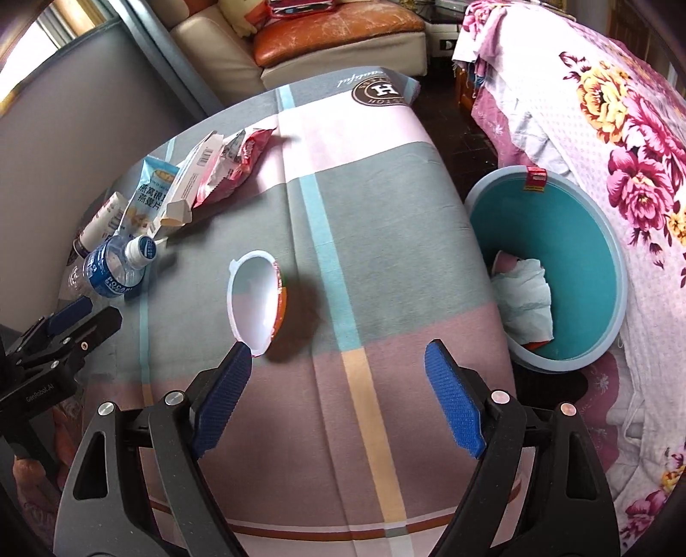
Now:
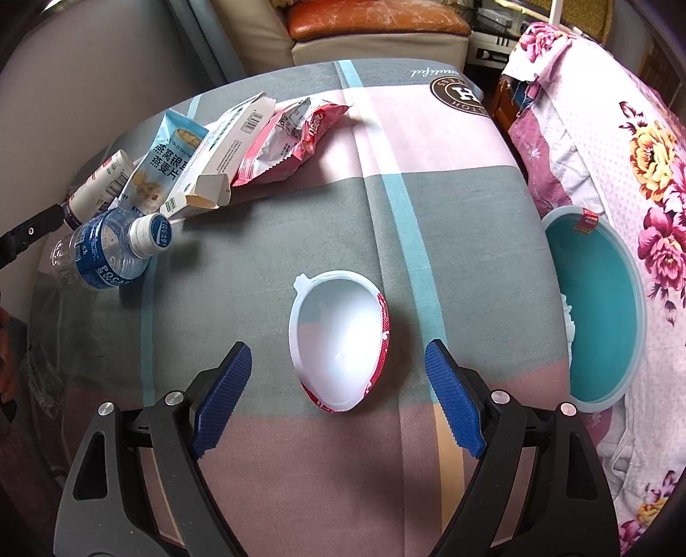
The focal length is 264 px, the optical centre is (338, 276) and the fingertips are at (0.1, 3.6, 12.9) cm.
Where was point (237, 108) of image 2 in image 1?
[196, 147]
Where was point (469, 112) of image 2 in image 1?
[383, 105]
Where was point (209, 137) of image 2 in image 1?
[179, 173]
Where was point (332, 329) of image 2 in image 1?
[258, 297]
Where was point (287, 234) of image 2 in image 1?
[233, 235]
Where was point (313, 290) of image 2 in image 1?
[239, 269]
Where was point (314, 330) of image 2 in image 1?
[245, 299]
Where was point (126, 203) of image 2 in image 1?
[124, 232]
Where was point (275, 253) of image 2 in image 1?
[225, 251]
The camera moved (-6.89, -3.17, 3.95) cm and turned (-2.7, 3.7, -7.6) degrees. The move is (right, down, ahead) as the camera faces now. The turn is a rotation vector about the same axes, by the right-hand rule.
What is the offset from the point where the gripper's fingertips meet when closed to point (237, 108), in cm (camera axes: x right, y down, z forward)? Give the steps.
Match in image 1: (196, 147)
Lens distortion: too large to triangulate
Depth: about 20.3 cm
Right of the camera: about -9.8 cm
Down from the camera: about -16.2 cm
Offset = (right, down, depth) - fingertips = (-9.8, -16.2, 20.3) - (0.1, 3.6, 12.9) = (-9.9, -19.8, 7.4) cm
Between the fingers? no
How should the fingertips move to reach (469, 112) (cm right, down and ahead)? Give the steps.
Match in image 1: (383, 105)
Lens distortion: too large to triangulate
Depth: about 19.8 cm
Right of the camera: about 12.7 cm
Down from the camera: about -16.0 cm
Offset = (right, down, depth) - fingertips = (12.7, -16.0, 19.8) - (0.1, 3.6, 12.9) = (12.6, -19.6, 6.9) cm
Between the fingers? no
